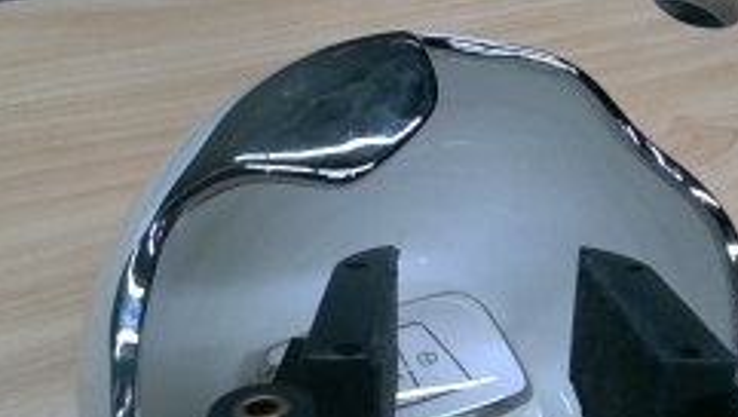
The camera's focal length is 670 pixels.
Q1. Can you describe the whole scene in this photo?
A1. A pale, rounded object with a shiny chrome trim sits on a light wood-grain surface. Two black gripper fingers reach in from the bottom edge, and a pale key fob with a padlock symbol on one button is partly hidden behind one of them.

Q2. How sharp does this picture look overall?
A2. Somewhat soft and low-resolution

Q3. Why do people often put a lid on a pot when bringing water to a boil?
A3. A lid traps heat, so the water boils sooner.

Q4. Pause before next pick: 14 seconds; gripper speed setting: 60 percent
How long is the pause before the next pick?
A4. The pause before the next pick is 14 seconds.

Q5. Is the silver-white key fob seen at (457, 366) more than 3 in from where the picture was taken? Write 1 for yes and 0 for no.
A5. 1

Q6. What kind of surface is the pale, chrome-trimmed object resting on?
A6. It is resting on a light wood-grain surface.

